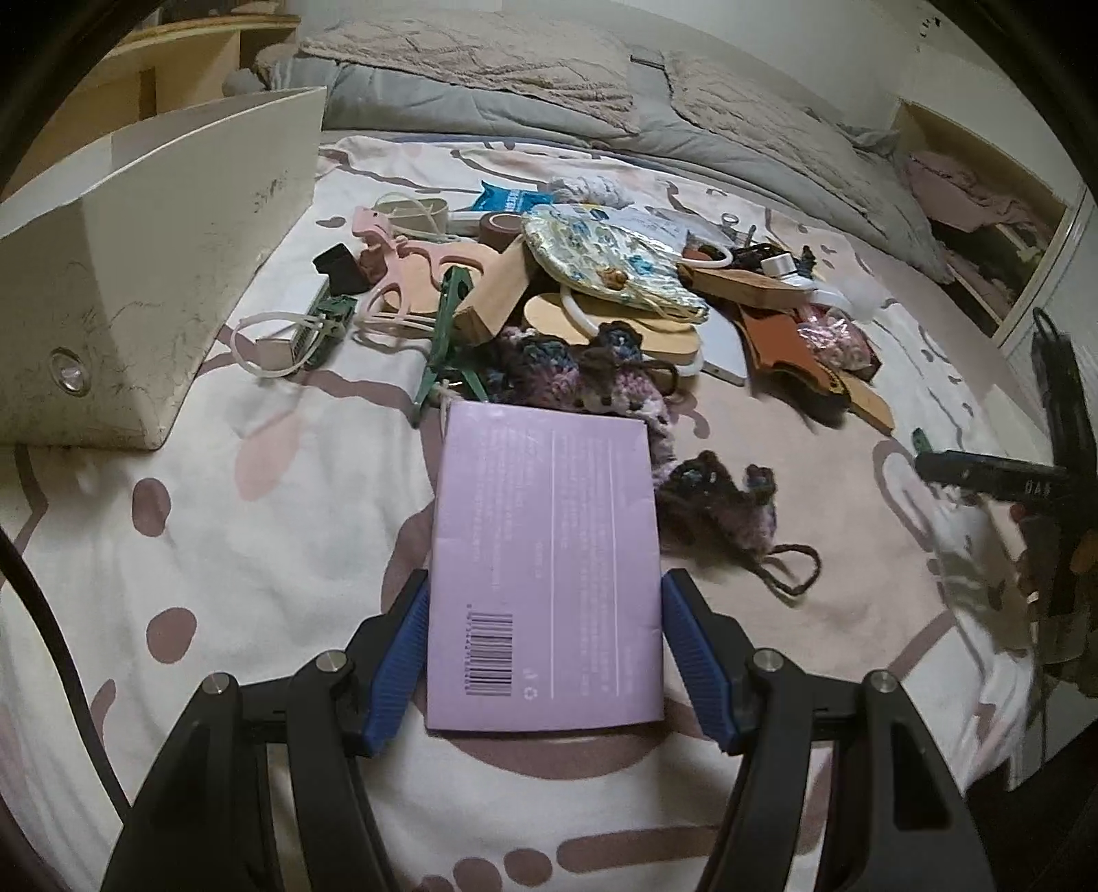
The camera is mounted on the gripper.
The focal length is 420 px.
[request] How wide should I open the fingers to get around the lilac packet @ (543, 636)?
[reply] 6.4 cm
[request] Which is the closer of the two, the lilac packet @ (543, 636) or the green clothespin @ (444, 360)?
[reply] the lilac packet
